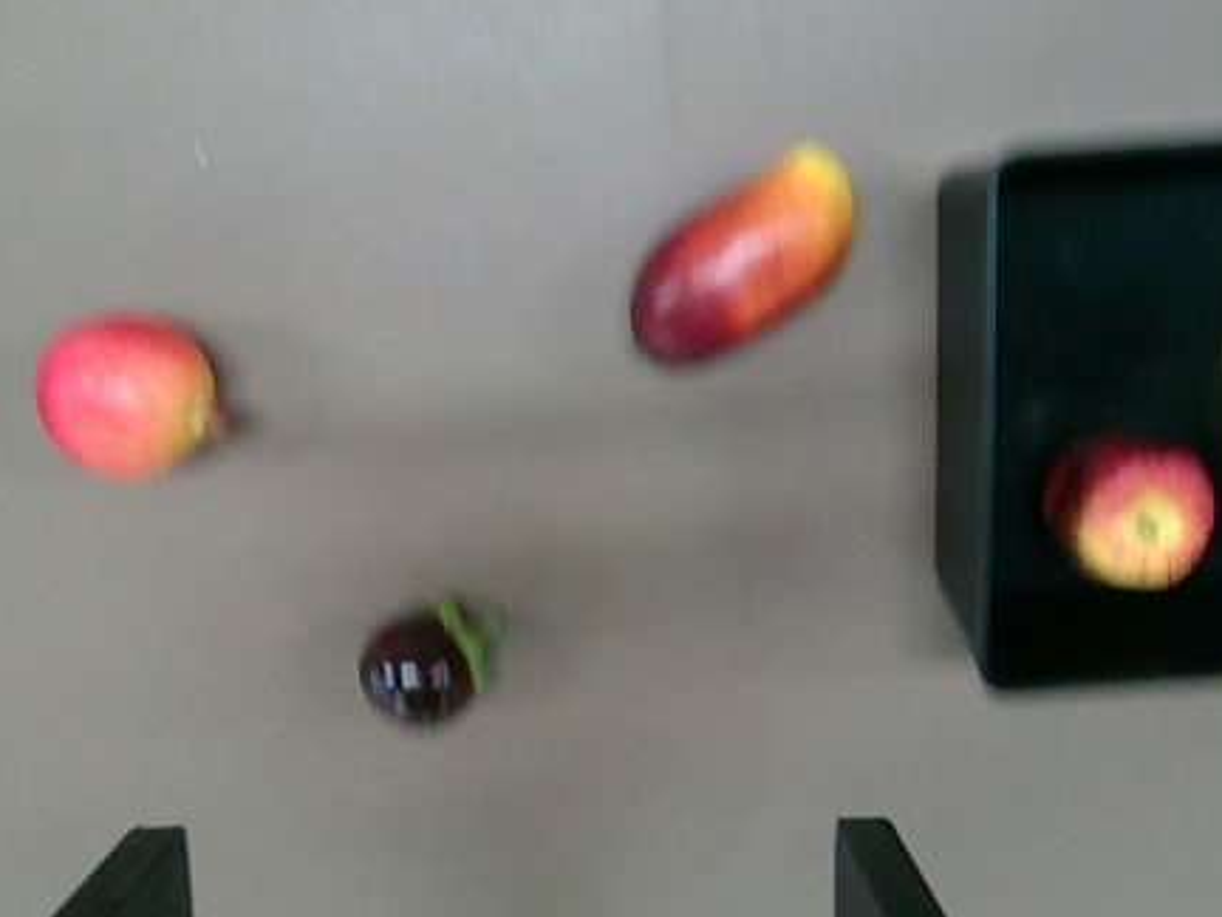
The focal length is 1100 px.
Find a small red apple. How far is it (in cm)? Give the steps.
Location: (1130, 499)
Edge pixels: (1110, 585), (1144, 436)
Span in pixels = √((1144 − 1110)² + (585 − 436)²) = 153 px
Actual span ≈ 7.3 cm
Depth = focal length × actual span ÷ span in pixels = 1100 × 7.3 ÷ 153 = 52.5 cm
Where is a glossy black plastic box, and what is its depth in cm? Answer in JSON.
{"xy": [1110, 278], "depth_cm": 53.7}
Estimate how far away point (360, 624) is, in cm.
58.5
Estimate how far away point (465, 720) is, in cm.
60.0
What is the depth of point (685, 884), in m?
0.626
